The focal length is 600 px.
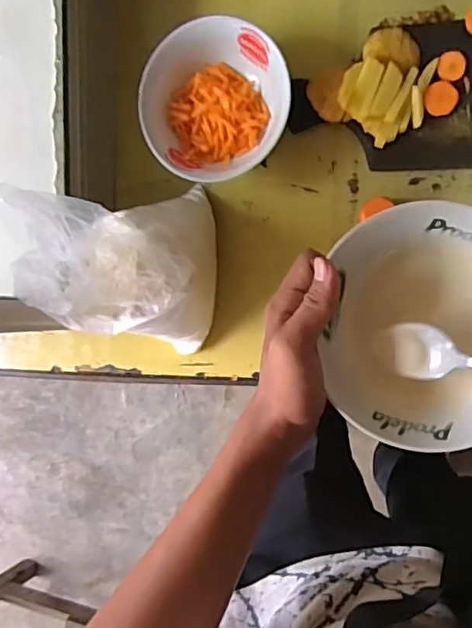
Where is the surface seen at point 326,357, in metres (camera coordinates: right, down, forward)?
(0.063, 0.030, 0.416)

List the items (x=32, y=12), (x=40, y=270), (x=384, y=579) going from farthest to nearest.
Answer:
(x=32, y=12) → (x=40, y=270) → (x=384, y=579)

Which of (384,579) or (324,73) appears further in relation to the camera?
(324,73)

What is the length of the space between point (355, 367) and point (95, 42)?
485 millimetres

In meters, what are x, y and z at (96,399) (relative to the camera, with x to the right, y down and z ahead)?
(-0.375, 0.232, 1.621)

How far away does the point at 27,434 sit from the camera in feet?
5.593

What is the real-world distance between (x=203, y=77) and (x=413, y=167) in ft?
0.794

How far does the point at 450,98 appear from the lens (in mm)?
600

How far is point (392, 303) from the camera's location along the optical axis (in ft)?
1.357

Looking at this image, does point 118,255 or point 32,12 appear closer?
point 118,255

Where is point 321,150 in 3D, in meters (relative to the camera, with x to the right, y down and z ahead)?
(0.092, -0.175, 0.651)

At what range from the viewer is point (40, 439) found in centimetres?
170.5

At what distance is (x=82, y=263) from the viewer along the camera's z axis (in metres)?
0.571

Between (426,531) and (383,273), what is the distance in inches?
10.87

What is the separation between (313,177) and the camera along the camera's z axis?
65.4 centimetres

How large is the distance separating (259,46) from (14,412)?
137.8cm

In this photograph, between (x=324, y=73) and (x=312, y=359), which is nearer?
(x=312, y=359)

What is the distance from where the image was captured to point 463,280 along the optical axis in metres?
0.406

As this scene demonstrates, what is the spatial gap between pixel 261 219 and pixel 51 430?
1.237 metres

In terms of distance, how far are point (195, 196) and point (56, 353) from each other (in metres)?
0.258

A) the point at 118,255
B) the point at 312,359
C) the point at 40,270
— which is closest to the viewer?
the point at 312,359

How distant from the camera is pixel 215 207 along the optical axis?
26.71 inches

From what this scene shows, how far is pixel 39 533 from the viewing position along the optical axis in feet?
5.563
